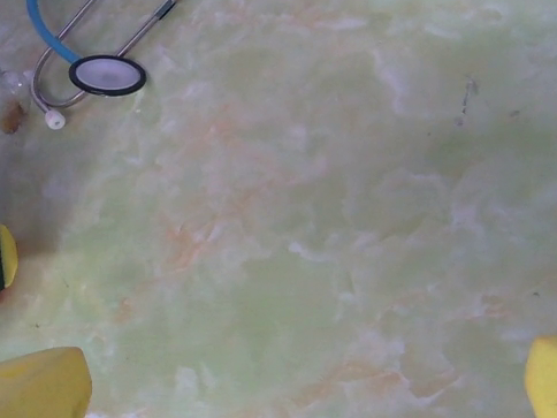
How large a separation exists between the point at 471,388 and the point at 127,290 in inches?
7.28

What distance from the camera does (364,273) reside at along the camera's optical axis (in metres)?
0.21

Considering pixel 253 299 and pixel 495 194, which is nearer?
pixel 495 194

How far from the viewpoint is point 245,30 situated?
0.28 meters

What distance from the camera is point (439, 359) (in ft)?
0.62

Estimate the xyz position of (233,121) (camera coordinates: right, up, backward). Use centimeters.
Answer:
(-2.6, 5.1, -26.2)

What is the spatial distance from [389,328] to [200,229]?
0.375 feet

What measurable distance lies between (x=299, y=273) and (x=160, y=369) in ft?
0.30

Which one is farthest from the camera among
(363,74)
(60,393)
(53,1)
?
(53,1)

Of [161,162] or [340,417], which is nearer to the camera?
[340,417]

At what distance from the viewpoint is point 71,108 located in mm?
319

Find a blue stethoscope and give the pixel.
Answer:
(108, 76)

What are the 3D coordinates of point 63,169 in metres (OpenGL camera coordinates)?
(-0.145, 0.027, -0.306)

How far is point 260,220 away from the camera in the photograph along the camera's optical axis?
239mm

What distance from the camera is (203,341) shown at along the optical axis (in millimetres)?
235

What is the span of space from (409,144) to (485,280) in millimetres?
72

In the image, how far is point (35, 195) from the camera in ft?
1.02

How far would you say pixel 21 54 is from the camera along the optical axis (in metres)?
0.36
